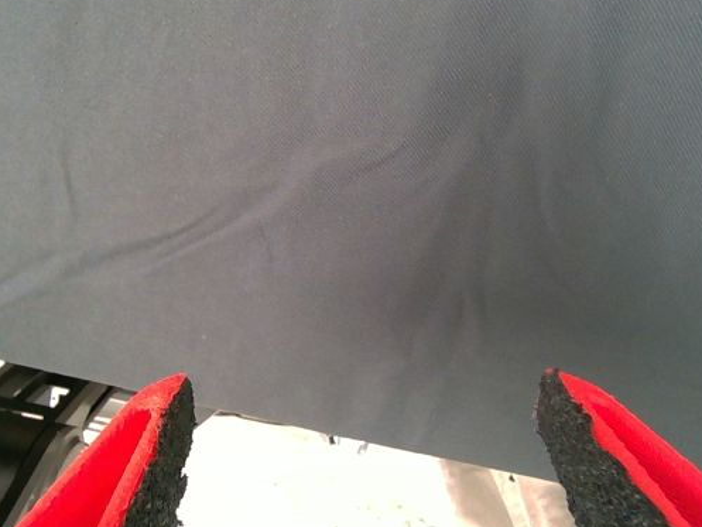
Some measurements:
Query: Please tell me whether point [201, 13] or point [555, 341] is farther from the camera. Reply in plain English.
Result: Point [555, 341] lies farther out.
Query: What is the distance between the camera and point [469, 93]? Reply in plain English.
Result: Depth: 18.5 cm.
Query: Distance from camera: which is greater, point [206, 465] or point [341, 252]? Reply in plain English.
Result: That's point [206, 465].
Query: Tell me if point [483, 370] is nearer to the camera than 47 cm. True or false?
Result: True
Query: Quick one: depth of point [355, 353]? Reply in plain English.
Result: The camera is 23.1 cm from point [355, 353].
